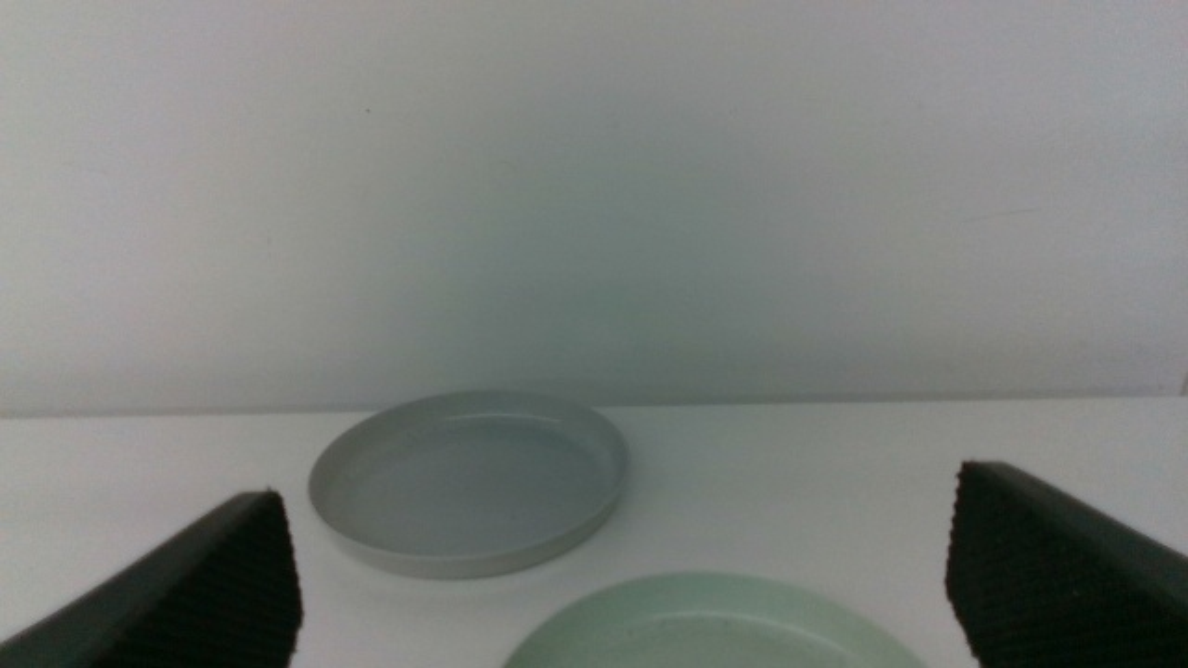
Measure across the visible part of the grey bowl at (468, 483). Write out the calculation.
True size ≈ 17.7 cm
Edge pixels: (309, 485), (622, 485)
Size in the image = 622 - 309 = 313 px
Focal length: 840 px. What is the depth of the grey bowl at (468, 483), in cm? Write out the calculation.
Depth = focal length * true size / size in the image = 840 * 17.7 / 313 = 47.5 cm
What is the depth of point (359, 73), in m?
0.57
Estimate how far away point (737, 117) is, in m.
0.59
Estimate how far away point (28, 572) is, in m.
0.40
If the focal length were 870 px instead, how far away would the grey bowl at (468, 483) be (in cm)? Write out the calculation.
Depth = focal length * true size / size in the image = 870 * 17.7 / 313 = 49.2 cm
